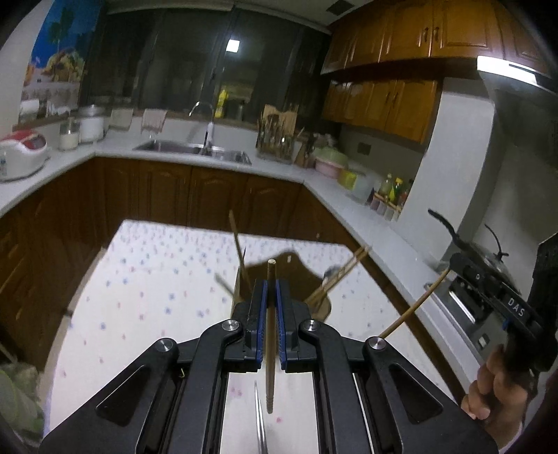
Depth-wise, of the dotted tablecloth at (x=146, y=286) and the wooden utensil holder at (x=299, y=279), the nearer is the wooden utensil holder.
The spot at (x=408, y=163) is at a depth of 1.12 meters.
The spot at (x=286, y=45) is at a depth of 1.44 meters.
